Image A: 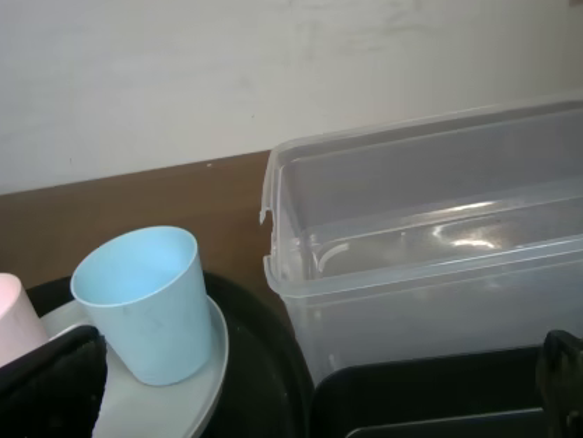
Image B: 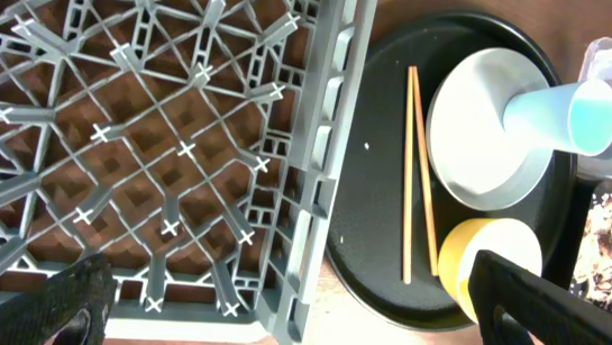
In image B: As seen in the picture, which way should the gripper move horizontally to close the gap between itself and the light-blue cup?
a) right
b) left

a

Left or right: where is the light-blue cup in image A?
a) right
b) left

b

